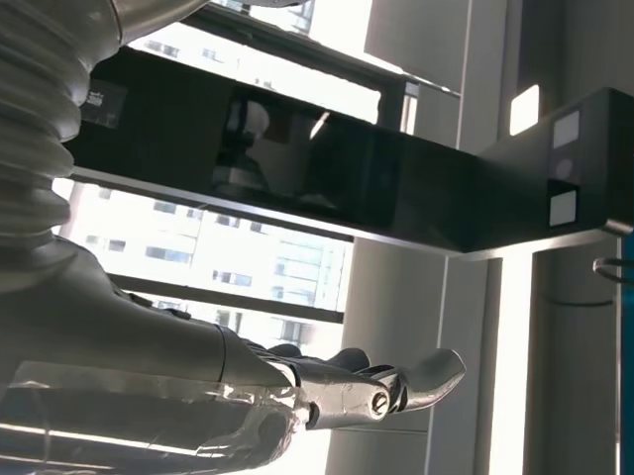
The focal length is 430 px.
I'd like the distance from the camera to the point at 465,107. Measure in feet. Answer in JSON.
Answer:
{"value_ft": 10.9}
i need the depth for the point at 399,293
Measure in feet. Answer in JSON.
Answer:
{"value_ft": 9.9}
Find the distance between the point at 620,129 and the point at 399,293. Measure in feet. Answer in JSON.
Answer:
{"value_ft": 8.8}
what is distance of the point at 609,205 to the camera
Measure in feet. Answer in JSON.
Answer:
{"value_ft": 1.3}
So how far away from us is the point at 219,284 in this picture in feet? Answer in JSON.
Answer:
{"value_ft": 8.8}
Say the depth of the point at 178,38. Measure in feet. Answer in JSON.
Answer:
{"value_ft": 9.0}
